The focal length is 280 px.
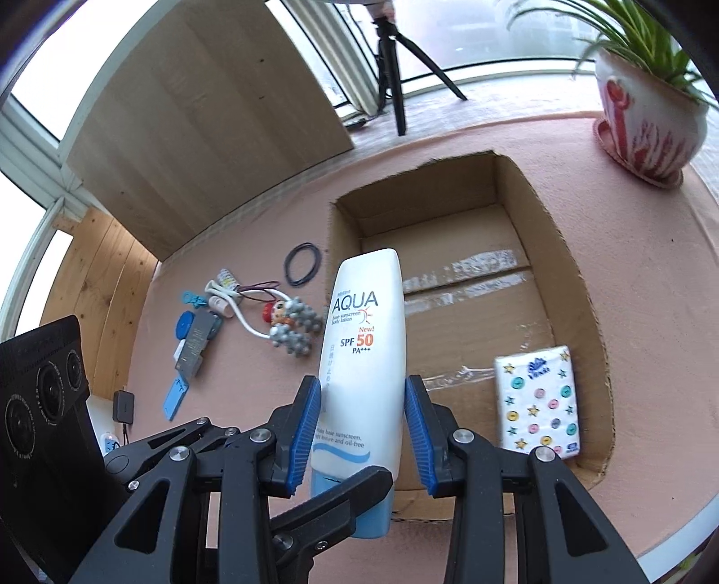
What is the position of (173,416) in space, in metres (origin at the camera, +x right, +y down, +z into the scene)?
(-0.287, 0.160, 0.332)

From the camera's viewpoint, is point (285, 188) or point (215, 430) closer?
point (215, 430)

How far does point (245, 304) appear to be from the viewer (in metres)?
0.343

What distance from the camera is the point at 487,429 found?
0.171 m

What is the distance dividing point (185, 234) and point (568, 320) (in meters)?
0.668

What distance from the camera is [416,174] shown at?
22.2 centimetres

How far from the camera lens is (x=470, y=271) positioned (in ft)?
0.743

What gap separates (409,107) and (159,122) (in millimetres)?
446

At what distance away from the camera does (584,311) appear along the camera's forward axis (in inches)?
5.06

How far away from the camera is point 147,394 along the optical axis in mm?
389

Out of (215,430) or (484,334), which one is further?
(484,334)

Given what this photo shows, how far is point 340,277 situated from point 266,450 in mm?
98

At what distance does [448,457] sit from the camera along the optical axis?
0.071 metres

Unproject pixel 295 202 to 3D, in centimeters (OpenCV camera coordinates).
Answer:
(-9.8, -16.2, 38.5)

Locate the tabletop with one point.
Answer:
(651, 269)

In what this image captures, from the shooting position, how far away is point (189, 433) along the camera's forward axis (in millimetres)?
119

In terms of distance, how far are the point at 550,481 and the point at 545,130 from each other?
403 mm

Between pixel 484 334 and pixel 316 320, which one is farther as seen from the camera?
pixel 316 320
